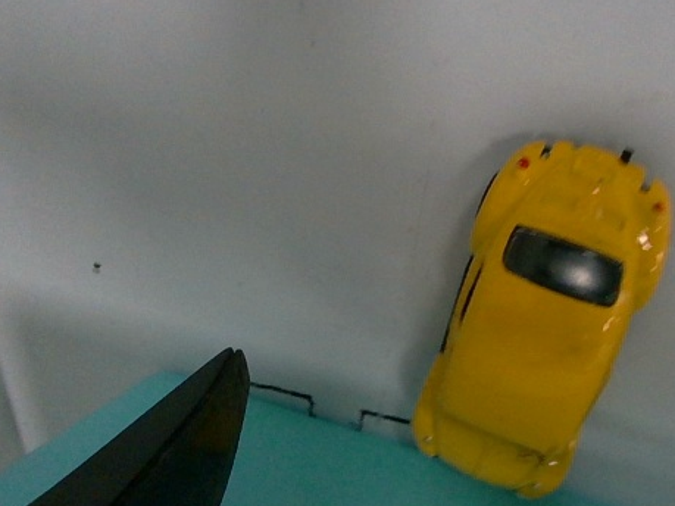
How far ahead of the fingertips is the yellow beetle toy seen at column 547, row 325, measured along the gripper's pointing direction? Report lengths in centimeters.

1.9 cm.

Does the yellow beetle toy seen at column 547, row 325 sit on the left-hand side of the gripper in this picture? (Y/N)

N.

